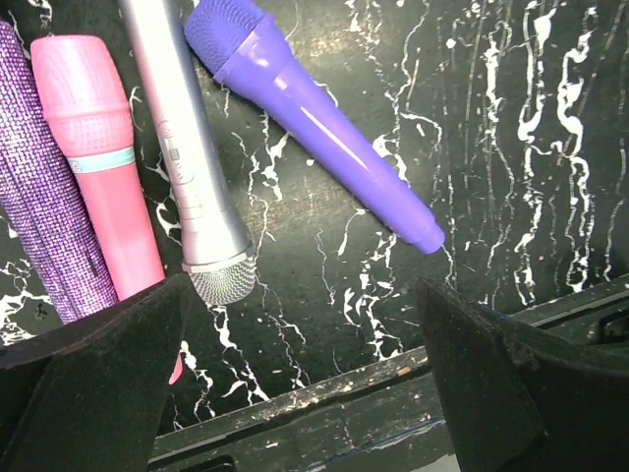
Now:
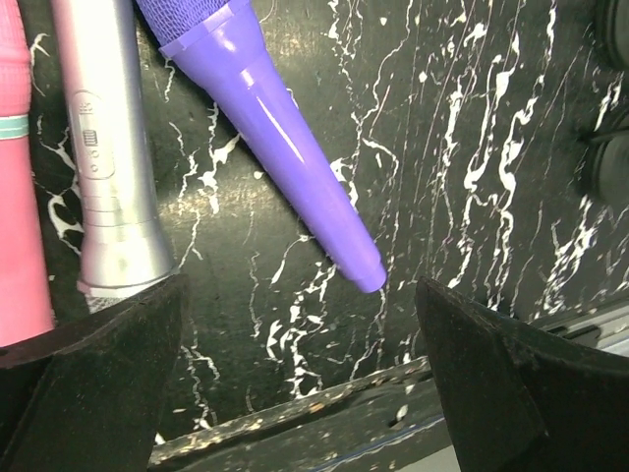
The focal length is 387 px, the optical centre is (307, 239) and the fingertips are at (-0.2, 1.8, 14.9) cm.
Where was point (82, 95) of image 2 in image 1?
[164, 124]
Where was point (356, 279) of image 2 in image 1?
[414, 242]
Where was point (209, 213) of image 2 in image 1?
[275, 201]
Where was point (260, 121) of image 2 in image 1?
[299, 117]
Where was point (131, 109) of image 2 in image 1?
[199, 127]
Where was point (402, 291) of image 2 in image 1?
[469, 251]
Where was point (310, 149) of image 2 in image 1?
[348, 134]
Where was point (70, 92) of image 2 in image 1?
[157, 124]
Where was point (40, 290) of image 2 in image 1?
[158, 274]
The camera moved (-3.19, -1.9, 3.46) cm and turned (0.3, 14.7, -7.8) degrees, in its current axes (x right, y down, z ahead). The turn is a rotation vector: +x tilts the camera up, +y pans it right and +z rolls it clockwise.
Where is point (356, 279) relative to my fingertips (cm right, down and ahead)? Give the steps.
Same point in image 1: (414, 242)
Lens distortion: small
Corrected for the turn = (414, 242) rotated by (-0.3, -14.7, 7.8) degrees = (311, 251)
Parallax in x = 311 - 356 = -45 px
Pixels from centre = 311 - 307 = 4 px
Depth = (focal length · move right - pixels from centre · move ahead) / parallax = (387 · (-3.19) - 4 · 3.46) / (-45) = (-1234.53 - 13.84) / (-45) = -1248.37 / (-45) = 27.7 cm
Right of the camera = (x - centre x) · depth / focal length = (356 - 307) · 27.7 / 387 = 3.5 cm
Down from the camera = (y - centre y) · depth / focal length = (279 - 239) · 27.7 / 387 = 2.9 cm
Offset = (right, down, depth) - fingertips = (3.5, 2.9, 27.7) - (-0.2, 1.8, 14.9) = (3.7, 1.1, 12.8) cm
Between the fingers? no
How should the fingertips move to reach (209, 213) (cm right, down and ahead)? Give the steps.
Same point in image 1: (275, 201)
Lens distortion: small
Corrected for the turn = (275, 201) rotated by (-0.3, -14.7, 7.8) degrees = (177, 190)
Parallax in x = 177 - 209 = -32 px
Pixels from centre = 177 - 307 = -130 px
Depth = (focal length · move right - pixels from centre · move ahead) / parallax = (387 · (-3.19) - (-130) · 3.46) / (-32) = (-1234.53 - (-449.8)) / (-32) = -784.73 / (-32) = 24.5 cm
Right of the camera = (x - centre x) · depth / focal length = (209 - 307) · 24.5 / 387 = -6.2 cm
Down from the camera = (y - centre y) · depth / focal length = (213 - 239) · 24.5 / 387 = -1.6 cm
Offset = (right, down, depth) - fingertips = (-6.2, -1.6, 24.5) - (-0.2, 1.8, 14.9) = (-6.0, -3.4, 9.6) cm
Between the fingers? no
